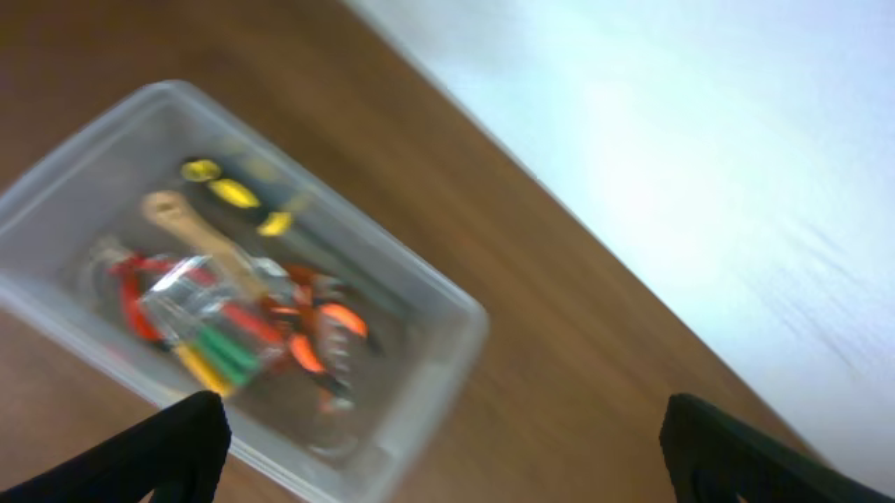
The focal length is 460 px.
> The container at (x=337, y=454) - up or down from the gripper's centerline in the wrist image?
Go down.
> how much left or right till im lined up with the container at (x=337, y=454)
94 mm to the left, roughly.
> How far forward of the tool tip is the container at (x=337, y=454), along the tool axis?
About 214 mm.
